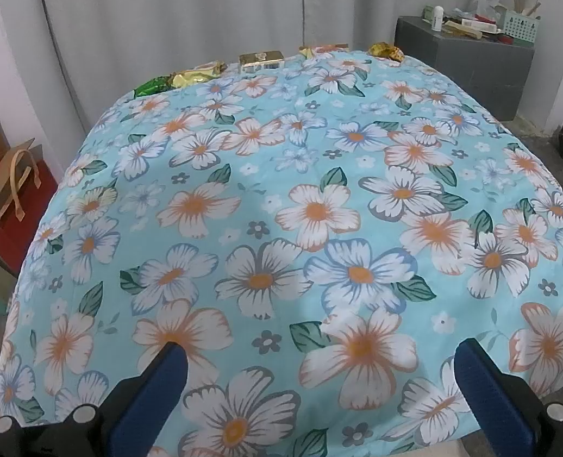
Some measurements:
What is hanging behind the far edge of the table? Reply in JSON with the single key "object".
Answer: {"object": "grey curtain"}
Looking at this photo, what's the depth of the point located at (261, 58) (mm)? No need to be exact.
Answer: 506 mm.
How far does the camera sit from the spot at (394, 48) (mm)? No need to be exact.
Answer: 517 mm.
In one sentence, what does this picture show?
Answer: A gripper's dark fingertips reach over a table covered with a light blue floral cloth, with a few shiny packets lined up along its far edge.
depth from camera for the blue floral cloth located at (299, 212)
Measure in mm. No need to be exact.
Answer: 269 mm.
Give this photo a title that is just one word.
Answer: Tabletop
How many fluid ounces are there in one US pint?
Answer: One US pint contains 16 US fluid ounces.
